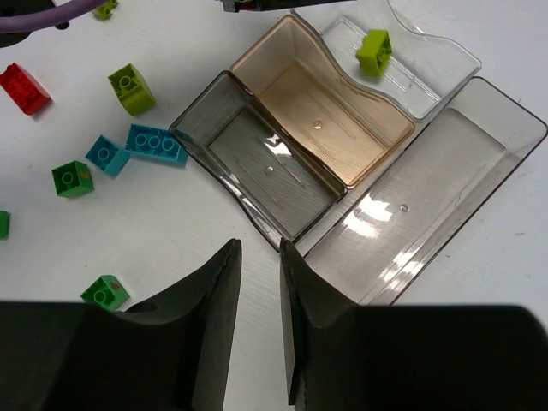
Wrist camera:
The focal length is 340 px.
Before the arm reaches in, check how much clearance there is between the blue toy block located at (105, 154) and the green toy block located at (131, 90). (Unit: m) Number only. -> 0.038
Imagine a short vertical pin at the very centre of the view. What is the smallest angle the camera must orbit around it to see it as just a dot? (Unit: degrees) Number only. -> 12
